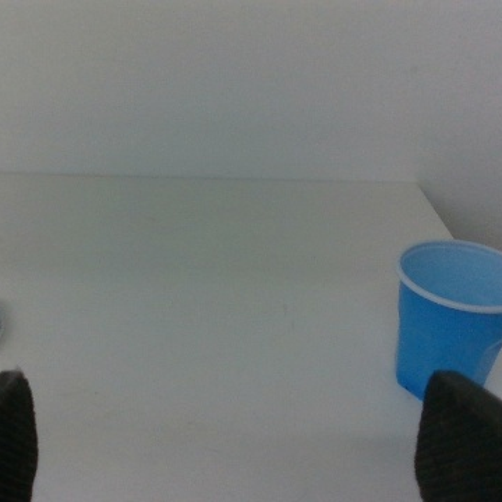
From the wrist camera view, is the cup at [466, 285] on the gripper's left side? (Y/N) N
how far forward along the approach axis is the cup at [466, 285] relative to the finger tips Approximately 235 mm.
